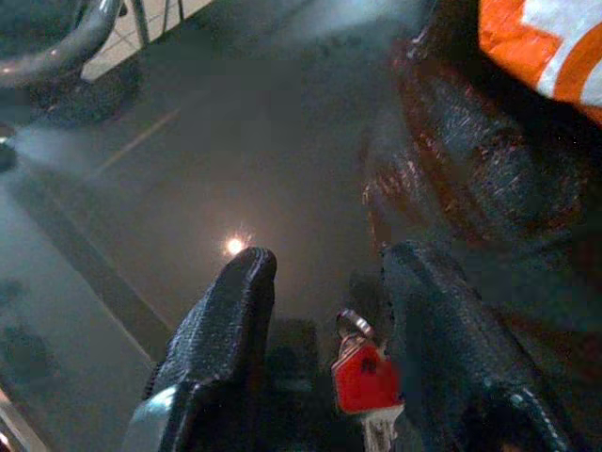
Quick one: depth of the surface at (424, 314)?
(a) 0.053 m
(b) 0.074 m
(c) 0.037 m
-> b
dist the surface at (469, 406) to the surface at (538, 166)?
(a) 0.040 m
(b) 0.070 m
(c) 0.124 m
(d) 0.023 m
-> c
What distance is there between the surface at (557, 101) and the surface at (542, 200)?
(a) 0.037 m
(b) 0.065 m
-> a
delta depth the surface at (557, 101) vs the surface at (512, 345)?
(a) 0.078 m
(b) 0.037 m
-> a
